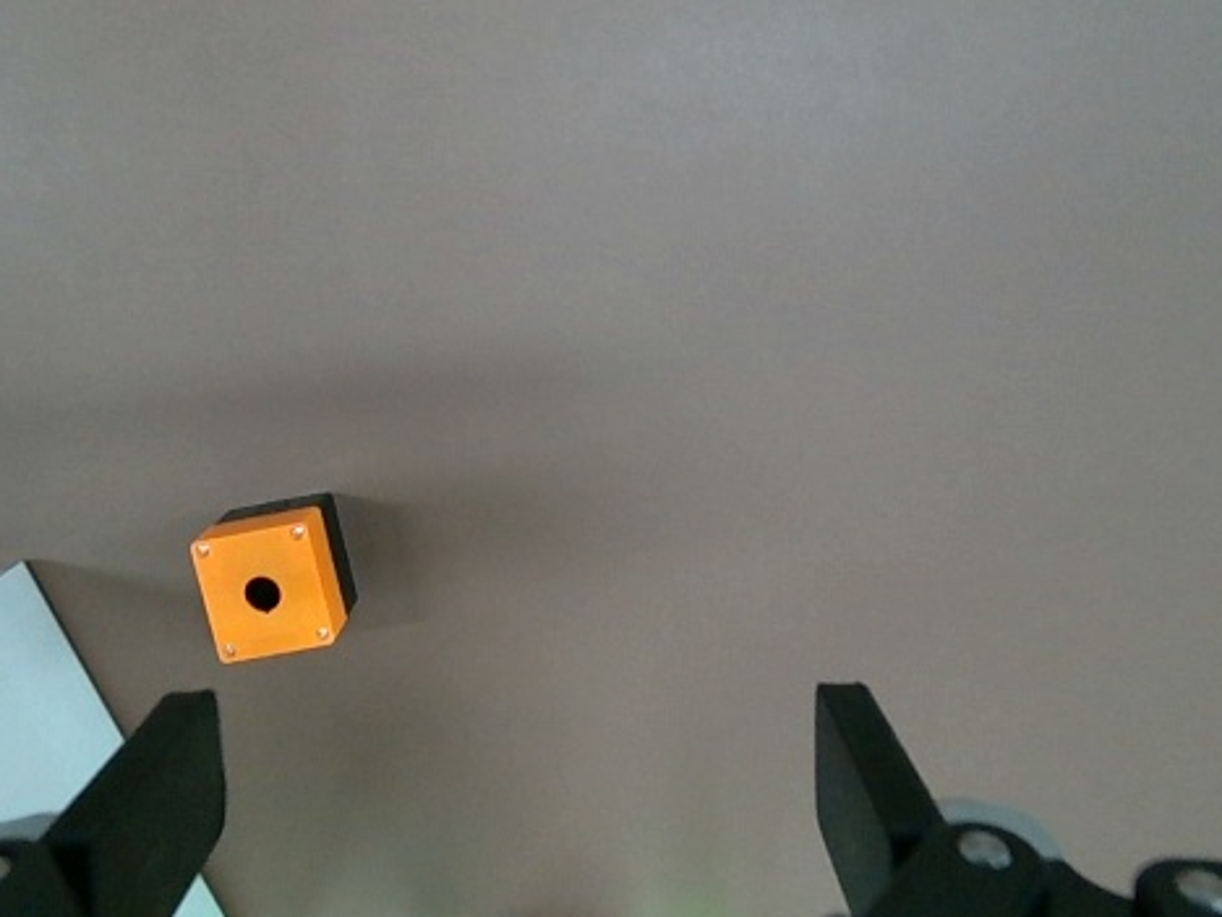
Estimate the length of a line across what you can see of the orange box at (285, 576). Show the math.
Real size: about 8.5 cm
Opposite edges: (204, 597), (346, 561)
Size in pixels = sqrt((346 - 204)^2 + (597 - 561)^2) = 146 px
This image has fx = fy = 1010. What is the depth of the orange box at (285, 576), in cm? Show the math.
Depth = focal length * real size / size in pixels = 1010 * 8.5 / 146 = 58.8 cm
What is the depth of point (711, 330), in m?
0.631
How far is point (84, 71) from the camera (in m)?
0.612
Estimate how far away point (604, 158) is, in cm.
61.6
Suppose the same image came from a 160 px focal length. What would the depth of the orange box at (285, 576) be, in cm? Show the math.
Depth = focal length * real size / size in pixels = 160 * 8.5 / 146 = 9.3 cm
